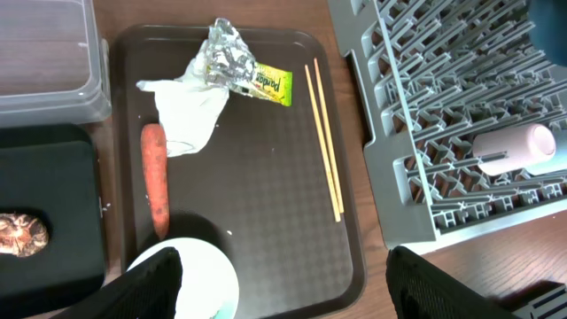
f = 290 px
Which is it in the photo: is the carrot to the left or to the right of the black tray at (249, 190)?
left

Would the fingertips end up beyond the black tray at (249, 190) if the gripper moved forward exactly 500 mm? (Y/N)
Y

